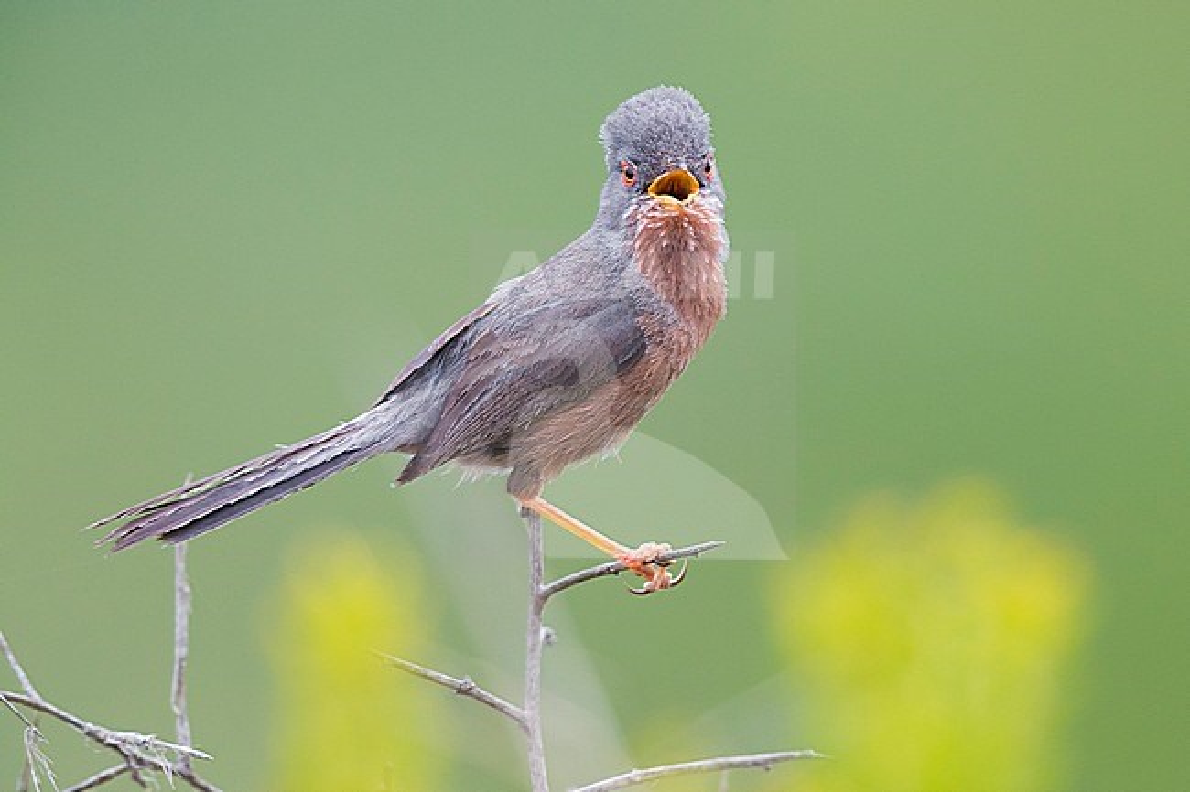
the bird distance from lens = 40.1 cm.
estimated depth of the thin branch seen at (x=182, y=652) = 35.1 cm.
closer: point (x=465, y=410) or point (x=879, y=622) = Point (x=879, y=622).
depth reading for point (x=482, y=399) = 39.8 cm.
Euclidean the thin branch seen at (x=182, y=652)–the bird seen at (x=531, y=350) = 8.7 cm.
